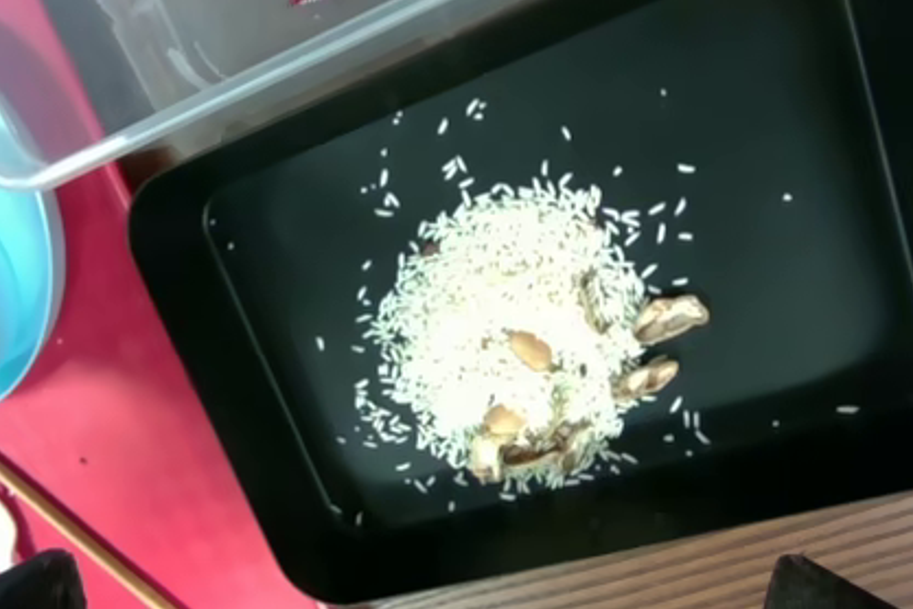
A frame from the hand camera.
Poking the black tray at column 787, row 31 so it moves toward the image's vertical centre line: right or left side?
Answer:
Right
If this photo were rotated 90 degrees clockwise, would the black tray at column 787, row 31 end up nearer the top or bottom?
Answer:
Bottom
